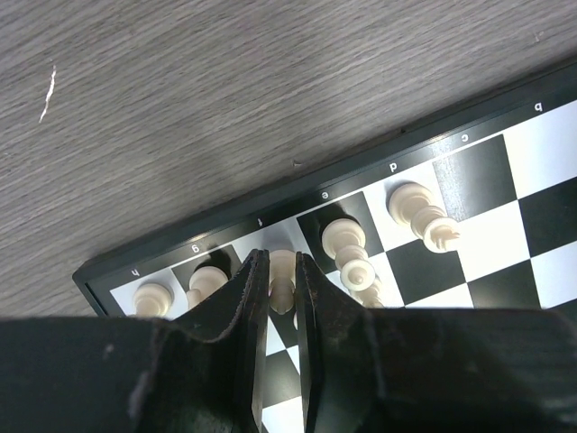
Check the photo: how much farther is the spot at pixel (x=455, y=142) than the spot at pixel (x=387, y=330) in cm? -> 11.5
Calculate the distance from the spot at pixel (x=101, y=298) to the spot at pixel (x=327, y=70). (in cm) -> 14.9
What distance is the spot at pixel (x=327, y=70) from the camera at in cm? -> 15.4
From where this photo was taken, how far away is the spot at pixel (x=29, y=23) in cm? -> 14.6
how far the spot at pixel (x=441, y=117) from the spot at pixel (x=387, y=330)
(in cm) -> 13.9
